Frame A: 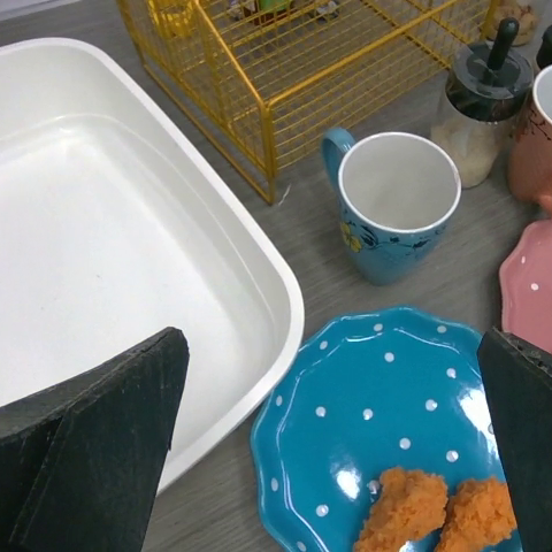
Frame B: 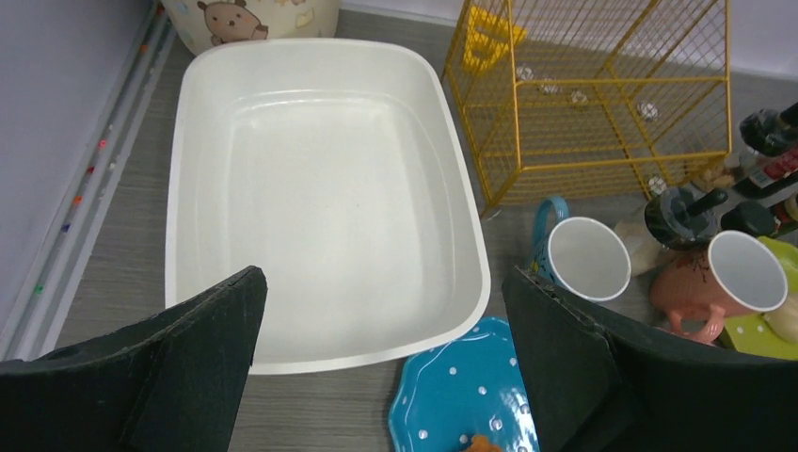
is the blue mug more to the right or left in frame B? right
